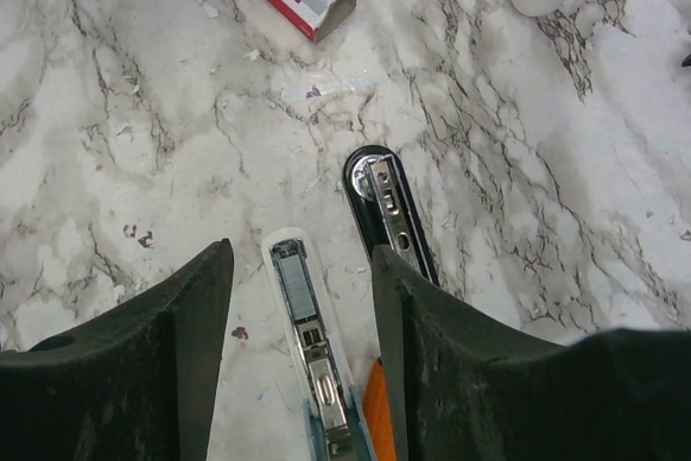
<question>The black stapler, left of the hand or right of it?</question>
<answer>right</answer>
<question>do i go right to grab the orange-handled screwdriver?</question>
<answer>Yes</answer>
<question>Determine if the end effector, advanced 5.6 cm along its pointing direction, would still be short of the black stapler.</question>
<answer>Yes</answer>
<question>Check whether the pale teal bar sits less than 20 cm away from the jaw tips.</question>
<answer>Yes</answer>
